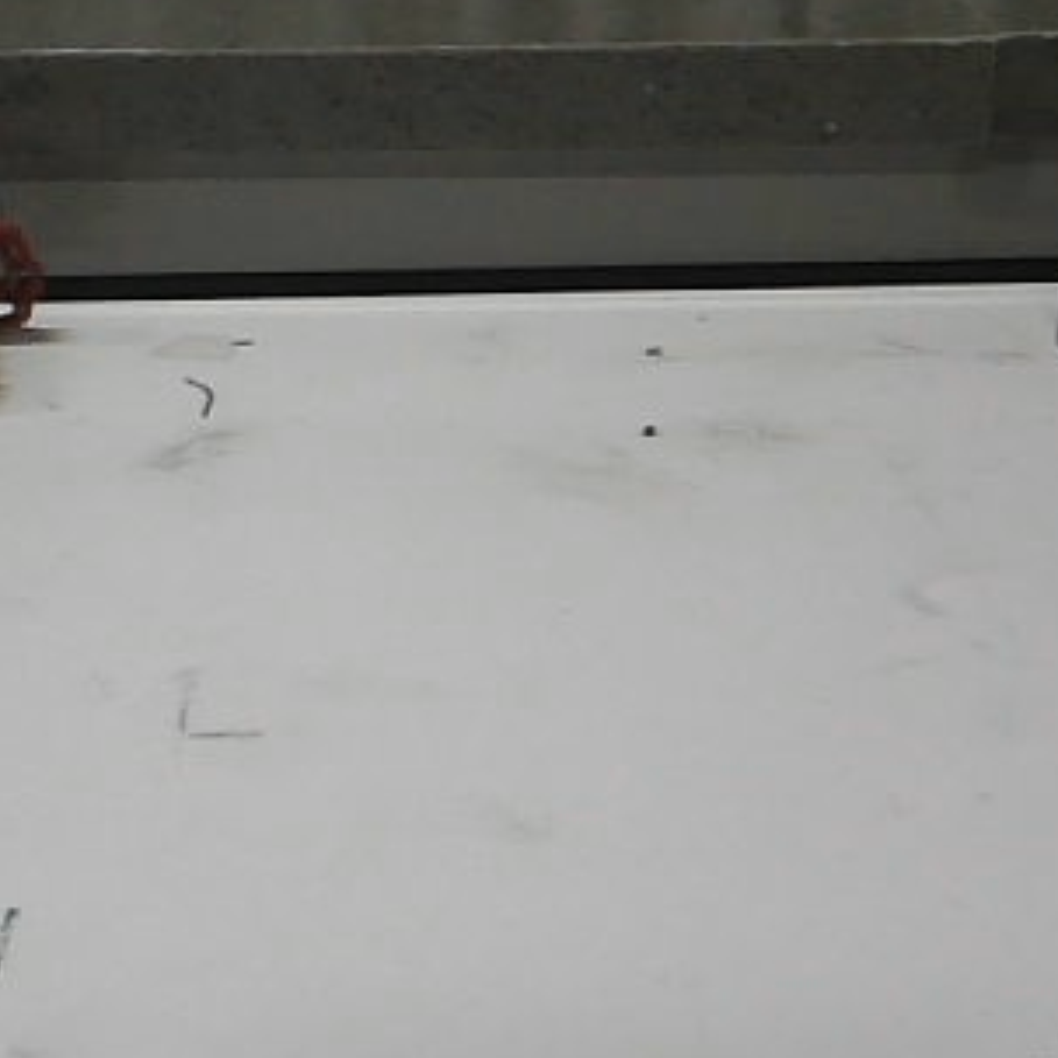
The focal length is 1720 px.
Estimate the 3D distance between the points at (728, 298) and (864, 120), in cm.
8.4
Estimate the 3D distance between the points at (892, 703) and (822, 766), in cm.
3.2
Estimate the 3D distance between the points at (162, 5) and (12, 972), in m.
1.025
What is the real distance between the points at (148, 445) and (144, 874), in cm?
21.3
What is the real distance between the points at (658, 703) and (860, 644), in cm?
5.8
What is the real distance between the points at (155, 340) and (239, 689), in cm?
23.6
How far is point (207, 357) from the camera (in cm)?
61.3
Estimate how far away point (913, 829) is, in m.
0.370
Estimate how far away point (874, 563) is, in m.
0.470
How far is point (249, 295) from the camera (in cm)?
66.4
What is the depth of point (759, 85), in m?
0.618
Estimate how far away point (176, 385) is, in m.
0.587
